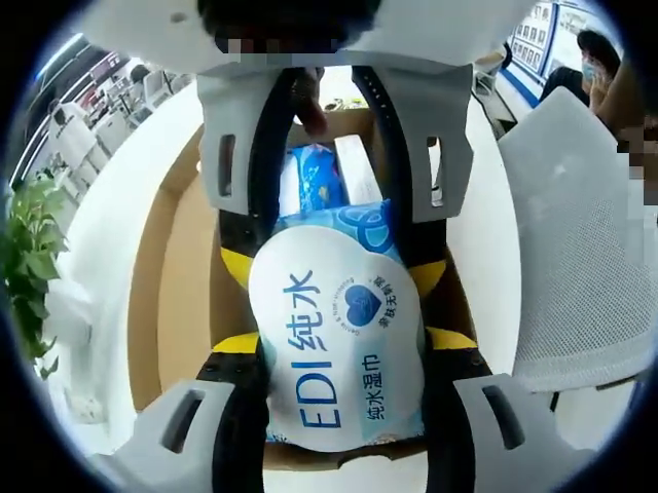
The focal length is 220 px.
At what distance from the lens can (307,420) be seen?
6.8 centimetres

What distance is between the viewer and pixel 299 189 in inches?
7.28

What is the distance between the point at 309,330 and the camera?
0.08 metres

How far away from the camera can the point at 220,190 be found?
8.2 cm

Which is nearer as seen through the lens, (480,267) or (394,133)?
(394,133)

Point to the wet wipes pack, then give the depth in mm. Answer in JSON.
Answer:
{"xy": [339, 349], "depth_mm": 79}

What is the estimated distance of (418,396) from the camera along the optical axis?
0.07 m

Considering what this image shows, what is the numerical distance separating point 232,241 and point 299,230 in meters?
0.03

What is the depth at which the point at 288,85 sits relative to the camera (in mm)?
61

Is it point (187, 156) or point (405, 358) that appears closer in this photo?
point (405, 358)

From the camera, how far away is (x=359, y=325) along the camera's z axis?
0.08m

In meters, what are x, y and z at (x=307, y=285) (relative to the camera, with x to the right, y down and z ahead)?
(-0.013, 0.020, 0.089)

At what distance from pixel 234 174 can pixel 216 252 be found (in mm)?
84

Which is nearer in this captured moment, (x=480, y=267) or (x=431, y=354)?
(x=431, y=354)

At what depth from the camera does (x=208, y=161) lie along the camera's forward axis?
0.245 feet

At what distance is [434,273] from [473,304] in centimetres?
14.4

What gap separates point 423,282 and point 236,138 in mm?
103

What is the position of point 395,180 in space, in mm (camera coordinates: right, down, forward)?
(21, -22, 78)
